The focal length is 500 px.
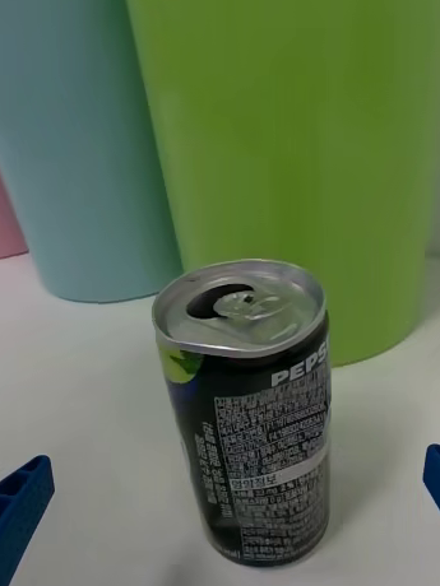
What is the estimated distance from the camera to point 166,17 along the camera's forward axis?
0.698ft

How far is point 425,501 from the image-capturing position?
0.195m

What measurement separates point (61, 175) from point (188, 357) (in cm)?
23.5

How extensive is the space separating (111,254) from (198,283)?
20.9 centimetres

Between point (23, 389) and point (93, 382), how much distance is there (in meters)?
0.043

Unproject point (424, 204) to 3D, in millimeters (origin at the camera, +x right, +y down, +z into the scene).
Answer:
(105, -45, 256)

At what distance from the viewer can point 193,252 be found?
0.283m

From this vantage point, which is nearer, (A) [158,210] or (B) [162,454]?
(B) [162,454]

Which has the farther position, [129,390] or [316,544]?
[129,390]

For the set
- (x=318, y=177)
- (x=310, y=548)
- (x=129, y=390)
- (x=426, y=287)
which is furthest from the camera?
(x=426, y=287)

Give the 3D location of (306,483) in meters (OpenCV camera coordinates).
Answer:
(0.028, 0.063, 0.160)

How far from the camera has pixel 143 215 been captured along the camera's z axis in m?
0.349

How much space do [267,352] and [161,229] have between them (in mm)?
243

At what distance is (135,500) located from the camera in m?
0.217

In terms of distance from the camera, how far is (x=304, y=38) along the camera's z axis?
7.77 inches

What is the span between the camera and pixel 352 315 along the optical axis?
0.263 m

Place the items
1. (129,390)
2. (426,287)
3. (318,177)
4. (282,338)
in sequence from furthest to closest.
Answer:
(426,287)
(129,390)
(318,177)
(282,338)

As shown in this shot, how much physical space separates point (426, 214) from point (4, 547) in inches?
9.53

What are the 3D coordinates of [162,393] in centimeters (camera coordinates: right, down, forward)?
(-3.2, 5.6, 27.8)

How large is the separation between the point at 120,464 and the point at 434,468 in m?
0.151

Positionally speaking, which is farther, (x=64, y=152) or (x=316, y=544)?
(x=64, y=152)

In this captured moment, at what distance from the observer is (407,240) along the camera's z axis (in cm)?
25.6

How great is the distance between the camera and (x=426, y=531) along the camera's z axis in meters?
0.183
